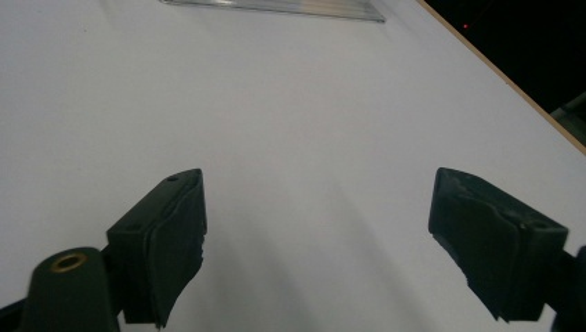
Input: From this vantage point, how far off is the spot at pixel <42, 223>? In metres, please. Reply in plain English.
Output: The depth of the spot at pixel <42, 223> is 0.111 m.
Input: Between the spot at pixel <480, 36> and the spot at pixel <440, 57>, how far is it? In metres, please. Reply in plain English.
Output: Measured in 3D, the distance from the spot at pixel <440, 57> to the spot at pixel <480, 36> is 1.627 m.
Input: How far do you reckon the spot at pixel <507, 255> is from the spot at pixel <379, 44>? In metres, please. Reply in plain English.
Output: The spot at pixel <379, 44> lies at a distance from the spot at pixel <507, 255> of about 0.282 m.
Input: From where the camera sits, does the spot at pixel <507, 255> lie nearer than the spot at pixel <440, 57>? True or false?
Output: true
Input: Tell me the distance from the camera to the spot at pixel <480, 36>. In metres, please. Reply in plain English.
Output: The camera sees the spot at pixel <480, 36> at a depth of 1.613 m.
